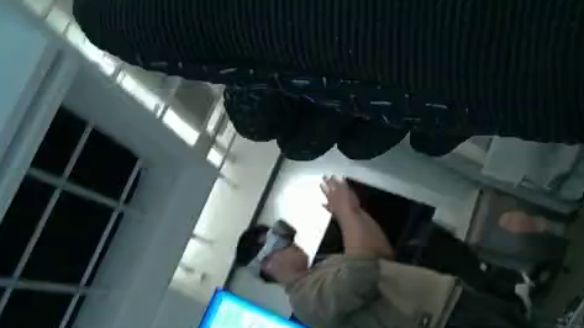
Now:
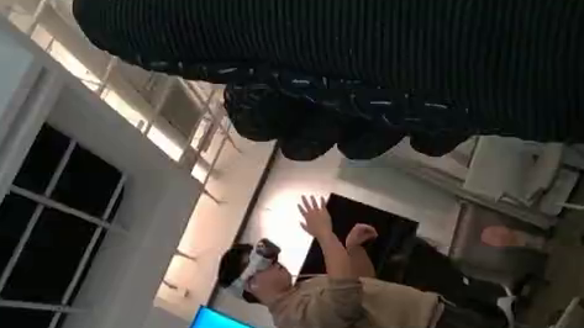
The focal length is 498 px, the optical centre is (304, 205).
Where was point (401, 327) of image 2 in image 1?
[418, 308]
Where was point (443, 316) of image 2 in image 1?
[461, 299]
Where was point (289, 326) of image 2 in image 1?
[305, 304]
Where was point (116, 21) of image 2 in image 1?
on the gripper
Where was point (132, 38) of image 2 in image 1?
on the gripper
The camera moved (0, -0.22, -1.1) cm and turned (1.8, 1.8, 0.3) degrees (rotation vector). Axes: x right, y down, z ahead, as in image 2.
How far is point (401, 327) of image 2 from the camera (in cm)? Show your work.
In image 1: (418, 308)
Lens distortion: small
Corrected for the turn = (418, 308) rotated by (-1.8, -1.8, -0.3) degrees = (403, 323)
Shift in y = 323 − 327 = -4 px, too small to triangulate
Depth by eye ≈ 137.0 cm
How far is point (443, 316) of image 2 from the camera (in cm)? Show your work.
In image 1: (461, 299)
Lens distortion: small
Corrected for the turn = (461, 299) rotated by (-1.8, -1.8, -0.3) degrees = (445, 314)
Shift in x = 445 − 443 = 2 px, too small to triangulate
Depth by eye ≈ 139.1 cm
